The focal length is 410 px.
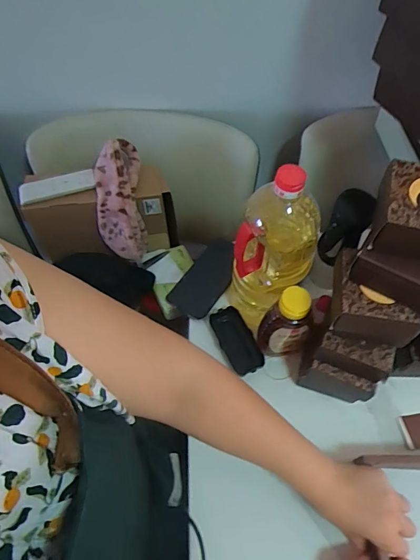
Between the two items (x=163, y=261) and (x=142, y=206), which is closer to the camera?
(x=142, y=206)

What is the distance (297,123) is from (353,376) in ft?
1.91

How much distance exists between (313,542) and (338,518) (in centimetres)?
14.6

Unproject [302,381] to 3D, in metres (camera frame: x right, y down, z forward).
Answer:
(0.138, 0.152, 0.606)

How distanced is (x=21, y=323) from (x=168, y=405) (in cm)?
18.0

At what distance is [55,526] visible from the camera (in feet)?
0.92

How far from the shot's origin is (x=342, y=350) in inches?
19.77

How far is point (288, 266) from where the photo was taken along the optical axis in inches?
21.64

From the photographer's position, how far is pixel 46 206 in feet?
2.42

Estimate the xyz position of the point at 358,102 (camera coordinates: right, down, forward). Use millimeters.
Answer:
(295, -353, 808)

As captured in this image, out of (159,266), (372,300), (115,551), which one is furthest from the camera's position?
(159,266)

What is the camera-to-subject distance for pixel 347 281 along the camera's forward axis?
1.464 ft

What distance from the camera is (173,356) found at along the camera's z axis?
0.39m

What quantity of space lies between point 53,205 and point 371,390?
605mm

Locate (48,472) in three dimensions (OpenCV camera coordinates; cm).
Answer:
(-10.5, 12.6, 26.5)

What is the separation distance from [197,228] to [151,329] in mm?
584

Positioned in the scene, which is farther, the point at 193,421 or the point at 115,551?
the point at 193,421

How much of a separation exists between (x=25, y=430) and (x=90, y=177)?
0.56 m

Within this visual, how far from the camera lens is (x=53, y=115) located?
0.82 m

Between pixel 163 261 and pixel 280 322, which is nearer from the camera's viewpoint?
pixel 280 322

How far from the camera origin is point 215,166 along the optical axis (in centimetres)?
82.2

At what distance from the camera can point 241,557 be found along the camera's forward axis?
56.4 centimetres

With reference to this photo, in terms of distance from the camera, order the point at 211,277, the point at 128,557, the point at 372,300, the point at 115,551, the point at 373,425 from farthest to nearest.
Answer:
the point at 211,277
the point at 373,425
the point at 372,300
the point at 128,557
the point at 115,551
